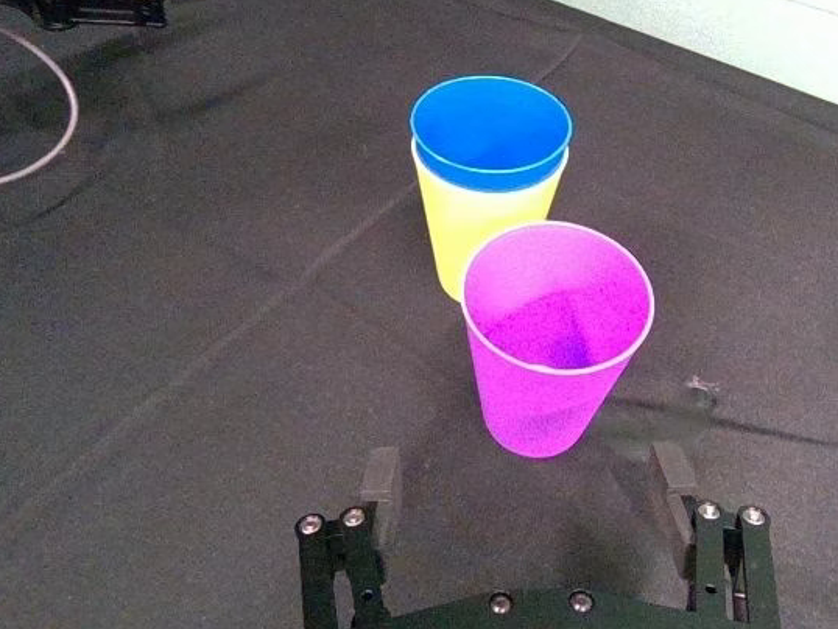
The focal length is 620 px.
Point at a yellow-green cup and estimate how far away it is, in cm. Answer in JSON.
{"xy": [449, 234], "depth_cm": 25.9}
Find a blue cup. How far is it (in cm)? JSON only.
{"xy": [489, 133], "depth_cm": 27.7}
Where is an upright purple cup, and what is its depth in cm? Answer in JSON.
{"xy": [553, 343], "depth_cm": 26.4}
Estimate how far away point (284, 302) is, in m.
0.294
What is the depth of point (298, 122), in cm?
38.8
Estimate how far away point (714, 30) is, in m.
0.712
